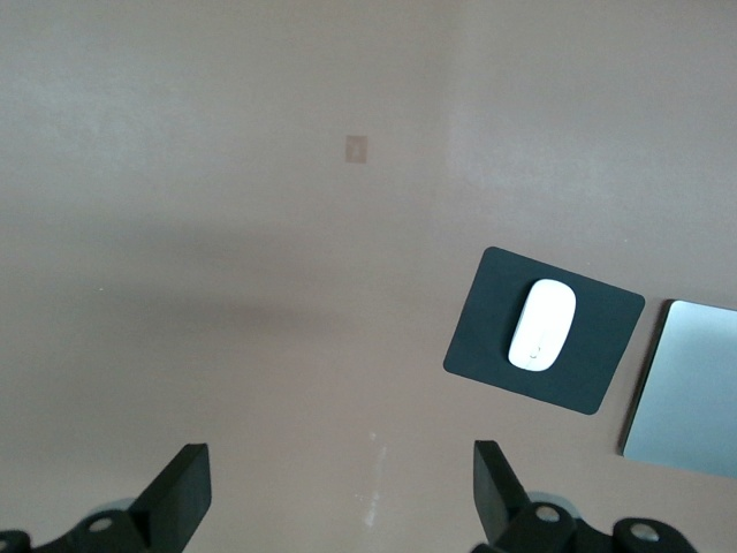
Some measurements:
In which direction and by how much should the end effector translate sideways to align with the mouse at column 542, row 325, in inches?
8.1 right
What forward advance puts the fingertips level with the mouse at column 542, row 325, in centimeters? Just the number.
34.7
